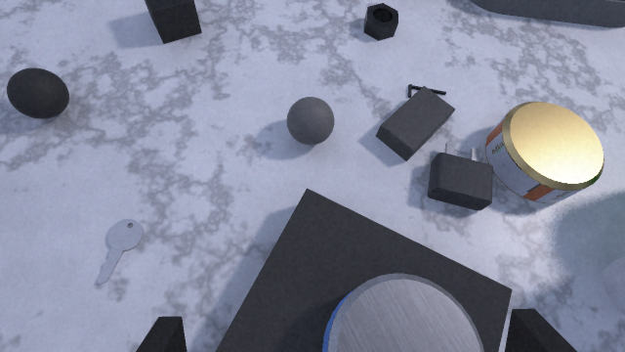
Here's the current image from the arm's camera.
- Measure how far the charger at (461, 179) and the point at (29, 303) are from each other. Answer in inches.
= 12.6
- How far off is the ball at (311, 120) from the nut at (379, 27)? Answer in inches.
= 5.9
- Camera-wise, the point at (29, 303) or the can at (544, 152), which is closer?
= point at (29, 303)
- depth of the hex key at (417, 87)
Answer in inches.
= 13.5
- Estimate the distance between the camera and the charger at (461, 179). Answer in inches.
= 11.1
